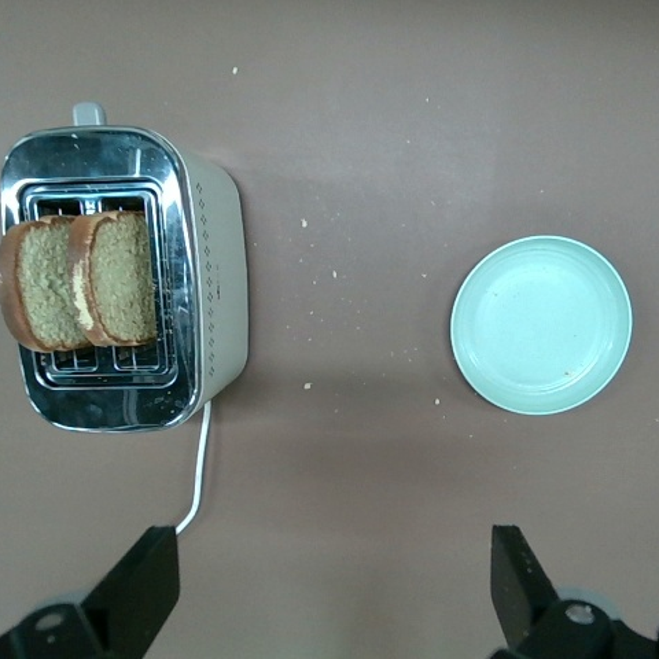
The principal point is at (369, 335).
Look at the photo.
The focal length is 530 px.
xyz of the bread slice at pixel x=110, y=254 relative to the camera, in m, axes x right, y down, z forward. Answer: (-0.196, -0.061, 0.401)
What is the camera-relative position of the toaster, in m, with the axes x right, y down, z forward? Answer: (-0.221, -0.130, 0.411)
